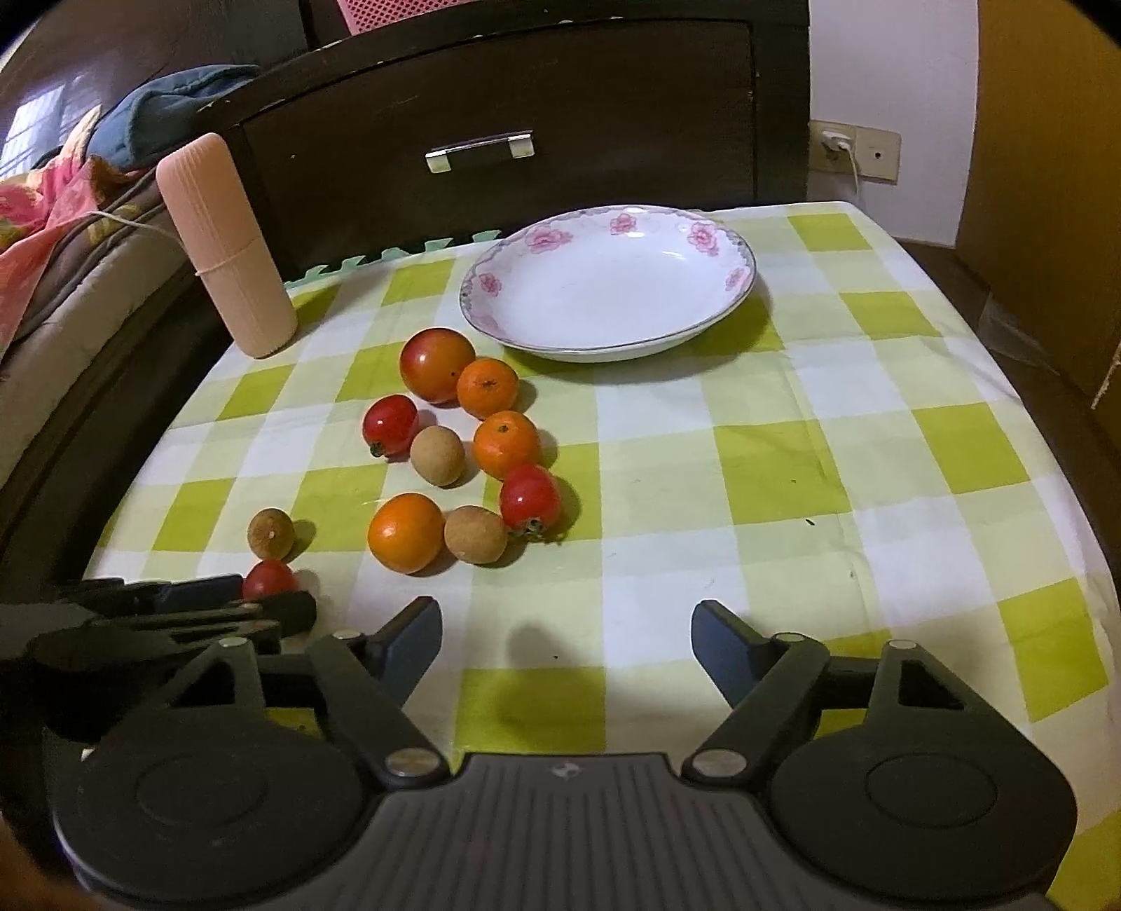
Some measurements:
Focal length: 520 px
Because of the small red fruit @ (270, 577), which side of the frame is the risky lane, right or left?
left
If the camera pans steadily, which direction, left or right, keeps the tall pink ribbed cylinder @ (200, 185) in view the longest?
left
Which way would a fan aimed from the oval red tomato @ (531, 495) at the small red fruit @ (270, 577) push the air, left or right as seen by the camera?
left
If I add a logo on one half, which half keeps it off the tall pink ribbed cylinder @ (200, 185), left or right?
right
